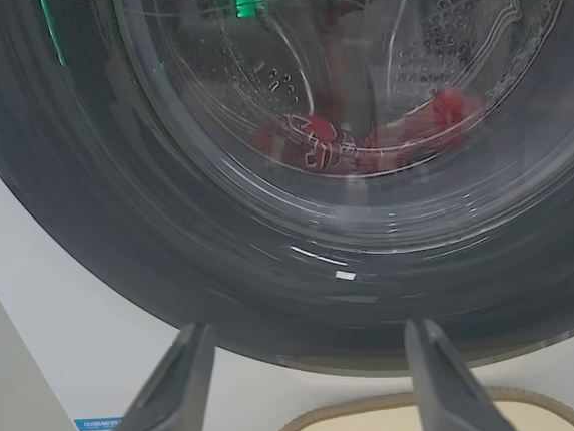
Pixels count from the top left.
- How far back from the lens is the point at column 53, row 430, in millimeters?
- Close to 573 mm.
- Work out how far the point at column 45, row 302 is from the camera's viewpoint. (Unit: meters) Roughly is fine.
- It's 0.36 m away.
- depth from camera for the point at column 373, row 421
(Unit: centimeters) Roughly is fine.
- About 40 cm.
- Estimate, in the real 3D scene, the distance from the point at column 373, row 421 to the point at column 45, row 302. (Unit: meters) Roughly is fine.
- They're about 0.28 m apart.
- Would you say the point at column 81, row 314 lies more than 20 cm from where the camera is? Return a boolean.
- true
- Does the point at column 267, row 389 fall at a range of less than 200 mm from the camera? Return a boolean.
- false
